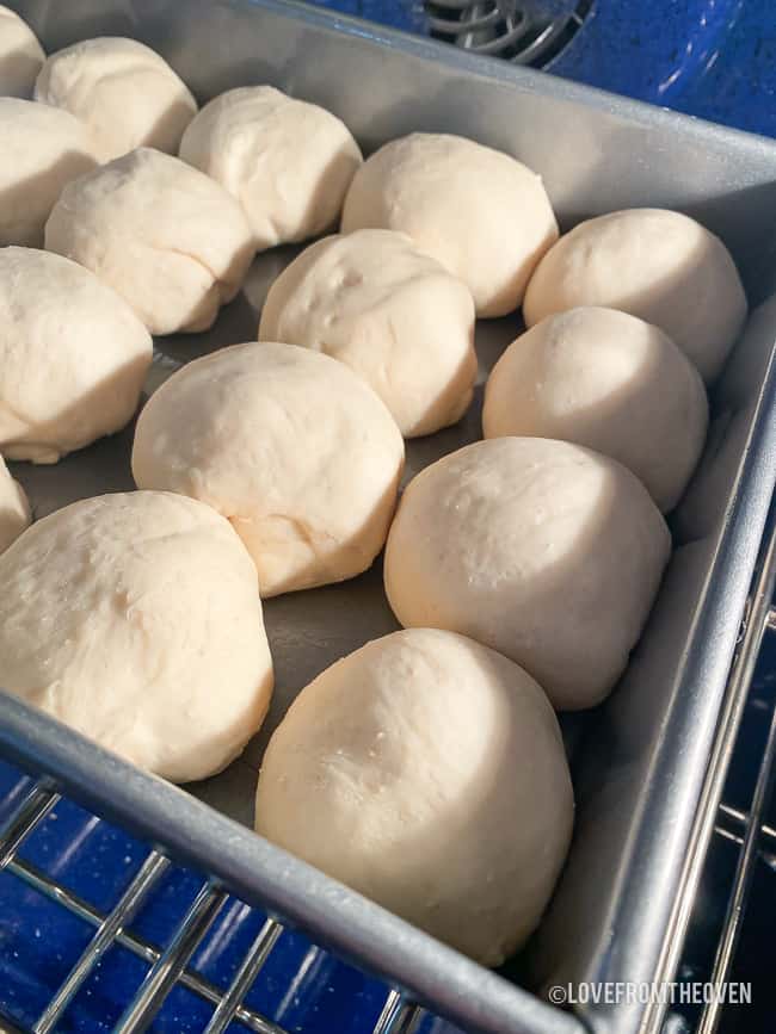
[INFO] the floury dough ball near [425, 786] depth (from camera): 27.2 cm
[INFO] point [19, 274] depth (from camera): 34.7 cm
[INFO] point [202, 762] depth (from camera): 29.7 cm
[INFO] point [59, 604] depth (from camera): 29.0 cm
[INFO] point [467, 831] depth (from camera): 27.0 cm
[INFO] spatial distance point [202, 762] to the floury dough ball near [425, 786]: 5.0 cm
